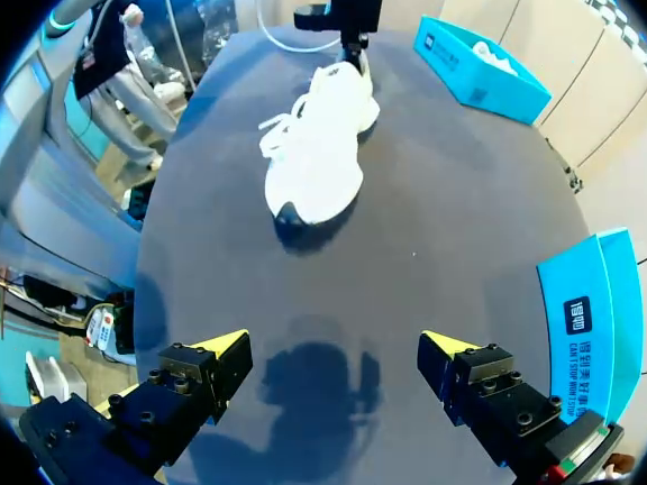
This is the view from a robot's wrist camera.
Find the depth of the sneaker @ [317, 153]. (Unit: centimetres) Roughly is fine. Digits only.
23
Find the depth of the spot at [247, 103]. (Unit: centimetres) Roughly is fine. Digits only.
40
Find the depth of the spot at [179, 82]. (Unit: centimetres) Roughly is fine. Digits only.
158
Find the depth of the spot at [210, 282]. (Unit: centimetres) Roughly is fine. Digits only.
27
Find the depth of the spot at [335, 126]. (Unit: centimetres) Roughly is fine. Digits only.
24
